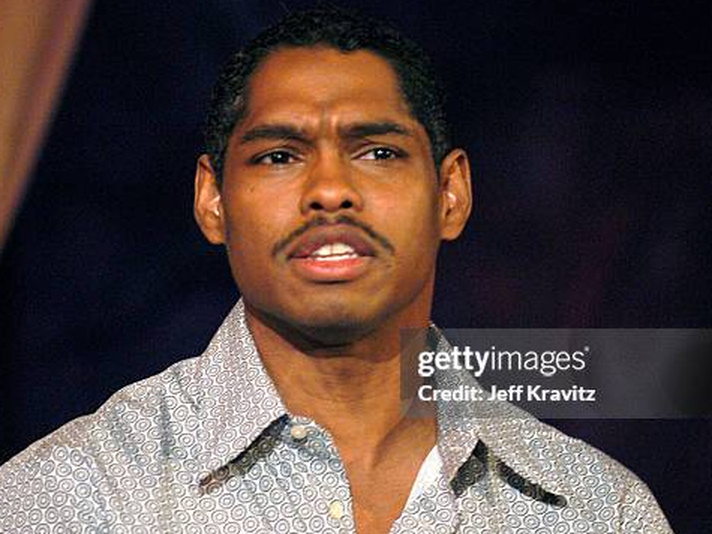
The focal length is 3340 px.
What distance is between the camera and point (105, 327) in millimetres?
5862

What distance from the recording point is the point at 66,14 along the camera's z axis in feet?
19.6

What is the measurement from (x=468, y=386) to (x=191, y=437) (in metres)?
0.69

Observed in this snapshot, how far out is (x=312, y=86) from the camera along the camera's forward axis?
5.26 meters

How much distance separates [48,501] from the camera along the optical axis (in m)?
4.91

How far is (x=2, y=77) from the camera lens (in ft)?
19.5

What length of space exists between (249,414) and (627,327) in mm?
1099

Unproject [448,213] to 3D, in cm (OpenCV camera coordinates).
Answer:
(15, -9, 556)

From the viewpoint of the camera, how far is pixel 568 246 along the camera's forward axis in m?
6.00

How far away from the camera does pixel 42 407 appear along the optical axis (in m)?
5.83

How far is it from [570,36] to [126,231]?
0.89 metres

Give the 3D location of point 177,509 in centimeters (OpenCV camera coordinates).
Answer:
(-27, 36, 498)

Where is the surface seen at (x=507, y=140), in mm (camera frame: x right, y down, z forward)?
(272, -228, 6008)

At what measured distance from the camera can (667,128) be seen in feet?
19.9

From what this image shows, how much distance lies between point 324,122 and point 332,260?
0.82 ft

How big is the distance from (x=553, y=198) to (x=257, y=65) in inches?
31.7

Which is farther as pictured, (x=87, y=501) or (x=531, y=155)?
(x=531, y=155)

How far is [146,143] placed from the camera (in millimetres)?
5918

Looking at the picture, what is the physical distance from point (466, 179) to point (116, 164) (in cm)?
67
